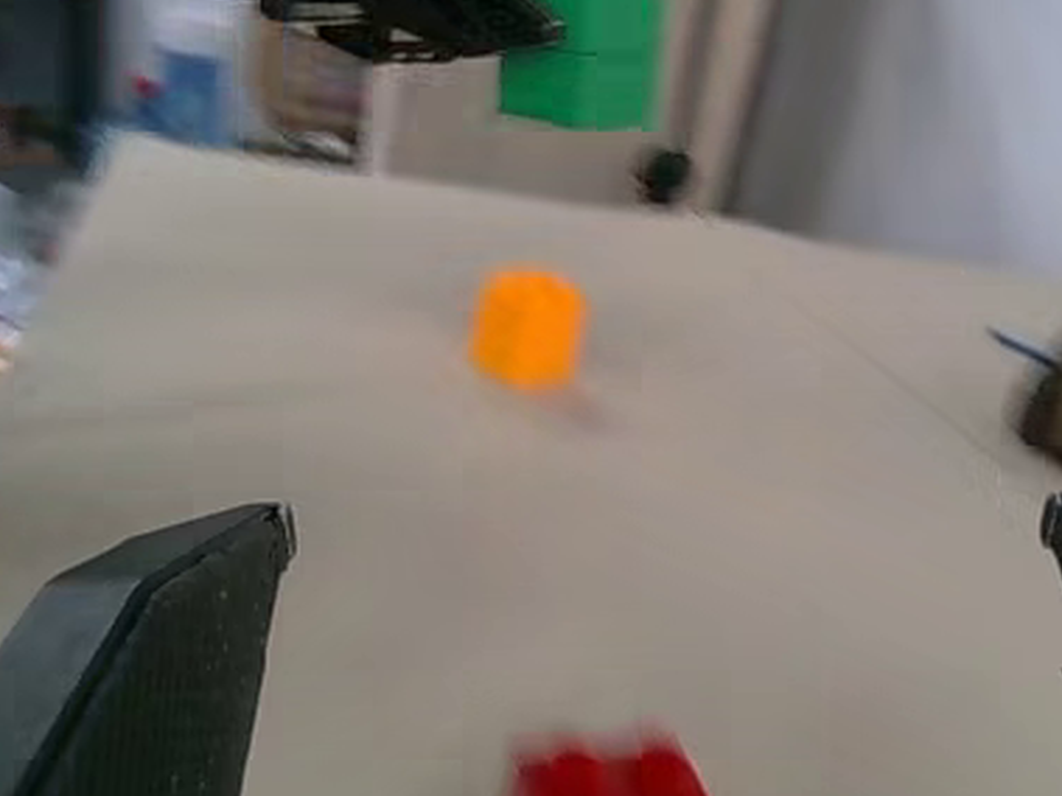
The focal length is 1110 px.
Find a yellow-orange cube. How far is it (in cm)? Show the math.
Position in the image: (525, 323)
Opposite edges: (517, 388), (537, 269)
Span in the image = sqrt((537 - 517)**2 + (388 - 269)**2) = 121 px
True span ~ 4.8 cm
Depth = focal length * true span / span in the image = 1110 * 4.8 / 121 = 44.0 cm
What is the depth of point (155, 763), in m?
0.072
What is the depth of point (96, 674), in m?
0.067
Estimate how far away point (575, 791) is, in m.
0.175
